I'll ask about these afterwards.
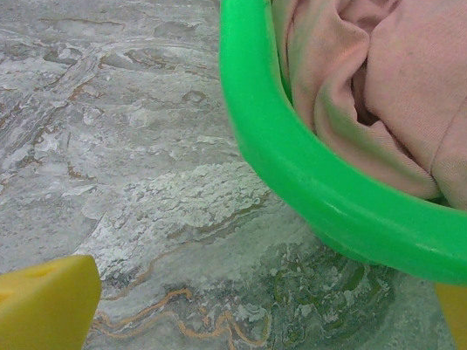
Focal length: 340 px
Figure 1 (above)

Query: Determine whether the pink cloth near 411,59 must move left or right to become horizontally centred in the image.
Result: left
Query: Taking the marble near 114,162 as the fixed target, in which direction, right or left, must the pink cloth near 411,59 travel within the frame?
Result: left
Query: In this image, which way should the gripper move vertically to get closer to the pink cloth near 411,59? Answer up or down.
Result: up
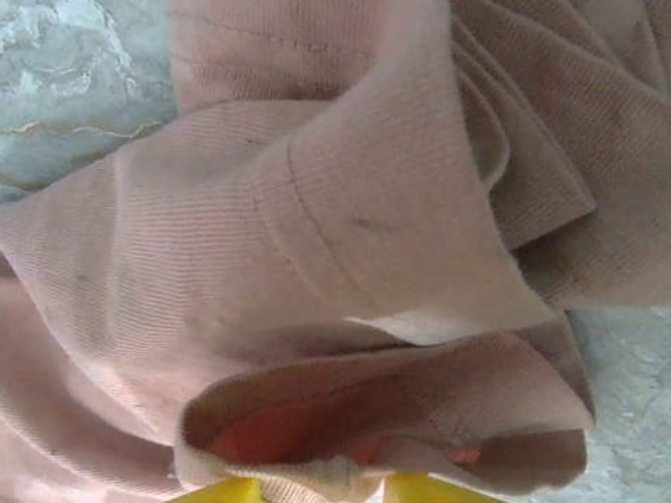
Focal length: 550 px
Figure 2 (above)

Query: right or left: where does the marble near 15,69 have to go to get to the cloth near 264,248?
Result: right
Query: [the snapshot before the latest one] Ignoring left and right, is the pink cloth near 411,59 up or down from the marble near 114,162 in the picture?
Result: up
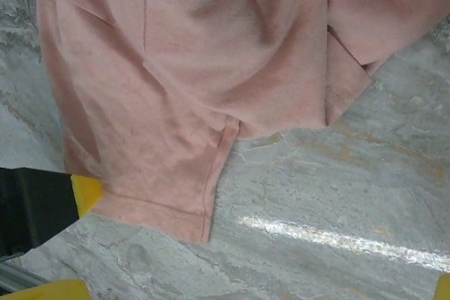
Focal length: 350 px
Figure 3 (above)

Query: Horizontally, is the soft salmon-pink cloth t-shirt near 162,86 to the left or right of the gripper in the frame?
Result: left
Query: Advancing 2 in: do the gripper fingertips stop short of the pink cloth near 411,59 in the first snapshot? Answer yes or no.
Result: yes
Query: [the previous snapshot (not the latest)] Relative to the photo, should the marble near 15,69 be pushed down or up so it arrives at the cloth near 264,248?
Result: down
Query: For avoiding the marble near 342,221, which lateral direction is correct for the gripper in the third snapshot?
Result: left
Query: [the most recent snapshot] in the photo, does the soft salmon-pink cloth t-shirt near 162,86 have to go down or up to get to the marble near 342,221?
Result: down
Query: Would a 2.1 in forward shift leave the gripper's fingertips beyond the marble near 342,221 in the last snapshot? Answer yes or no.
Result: no
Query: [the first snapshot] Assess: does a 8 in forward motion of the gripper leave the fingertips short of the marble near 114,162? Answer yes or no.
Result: no
